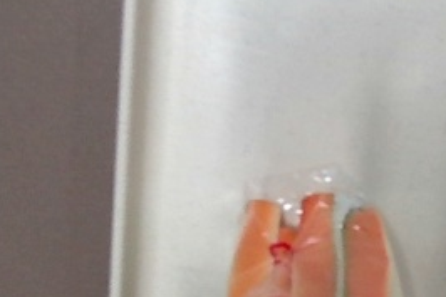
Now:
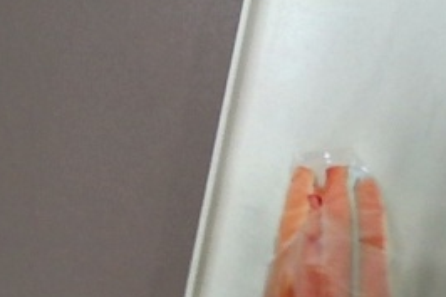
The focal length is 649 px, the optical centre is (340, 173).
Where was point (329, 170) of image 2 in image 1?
[304, 199]
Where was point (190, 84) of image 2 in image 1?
[74, 92]
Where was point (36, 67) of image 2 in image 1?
out of view
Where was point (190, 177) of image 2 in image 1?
[94, 231]
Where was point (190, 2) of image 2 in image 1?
out of view
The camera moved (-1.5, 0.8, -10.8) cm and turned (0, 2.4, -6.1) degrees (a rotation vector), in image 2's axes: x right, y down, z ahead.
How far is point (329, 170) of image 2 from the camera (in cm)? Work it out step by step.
In image 1: (304, 199)
Lens distortion: small
With the camera's turn undone = (304, 199) rotated by (0, -2.4, 6.1) degrees = (274, 194)
Shift in x = 274 - 329 = -55 px
Pixels from centre = 274 - 340 = -66 px
Depth = (focal length * move right - pixels from centre * move ahead) / shift = (649 * (-1.5) - (-66) * (-10.8)) / (-55) = (-973.5 - 712.8) / (-55) = -1686.3 / (-55) = 30.7 cm
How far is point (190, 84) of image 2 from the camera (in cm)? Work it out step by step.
In image 1: (74, 92)
Lens distortion: small
With the camera's turn undone = (74, 92) rotated by (0, -2.4, 6.1) degrees = (52, 61)
Shift in x = 52 - 190 = -138 px
Pixels from centre = 52 - 340 = -288 px
Depth = (focal length * move right - pixels from centre * move ahead) / shift = (649 * (-1.5) - (-288) * (-10.8)) / (-138) = (-973.5 - 3110.4) / (-138) = -4083.9 / (-138) = 29.6 cm
